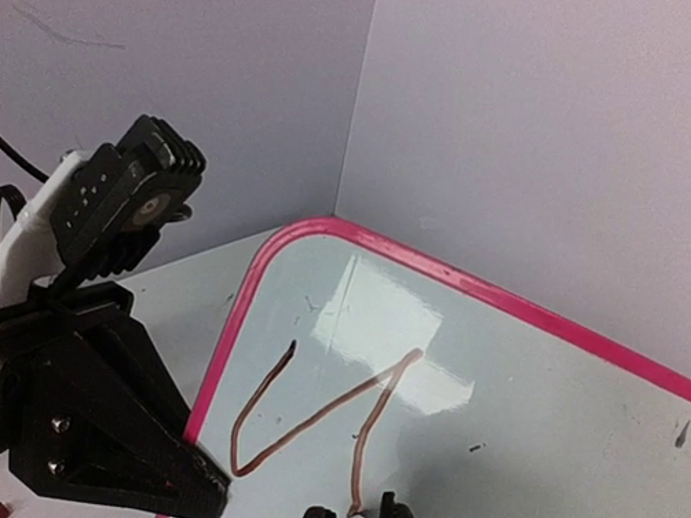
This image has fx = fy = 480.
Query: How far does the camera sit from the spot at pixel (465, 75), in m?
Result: The camera is 0.499 metres from the spot at pixel (465, 75).
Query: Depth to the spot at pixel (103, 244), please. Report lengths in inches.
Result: I'd estimate 5.5 inches.
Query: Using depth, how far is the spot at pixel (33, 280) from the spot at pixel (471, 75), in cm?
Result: That's roughly 47.6 centimetres.
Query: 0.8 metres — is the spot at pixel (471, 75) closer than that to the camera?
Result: yes
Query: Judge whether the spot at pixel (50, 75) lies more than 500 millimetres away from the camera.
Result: no
